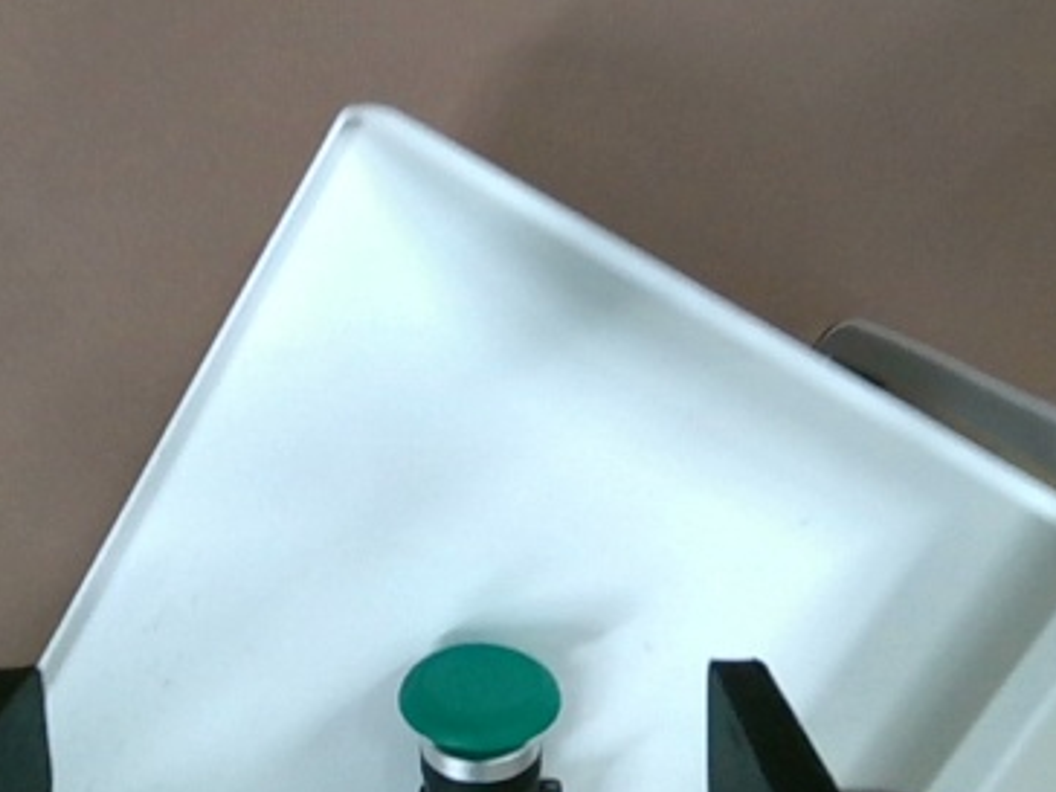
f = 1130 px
**Give your best guess for how wide the green button near (480, 697) is. Round it.**
4 cm

**How much distance separates the camera from the green button near (480, 697)? Round it.**
27 cm

